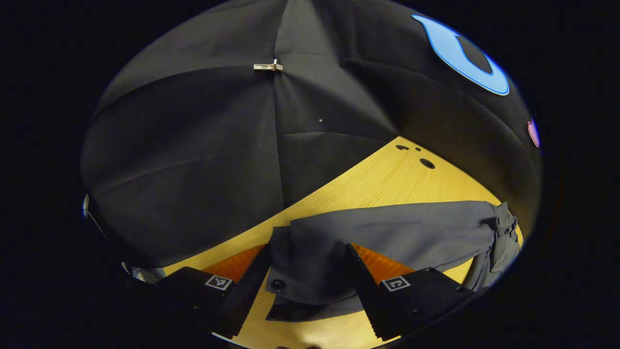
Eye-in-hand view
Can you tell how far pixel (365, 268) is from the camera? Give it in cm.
~9.8 cm
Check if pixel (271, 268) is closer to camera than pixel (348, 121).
Yes
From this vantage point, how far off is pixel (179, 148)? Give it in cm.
~34.0 cm
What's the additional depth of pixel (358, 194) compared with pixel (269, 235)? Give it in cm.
~7.2 cm
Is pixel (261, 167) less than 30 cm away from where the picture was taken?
No
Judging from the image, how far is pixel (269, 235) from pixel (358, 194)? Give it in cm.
~16.3 cm
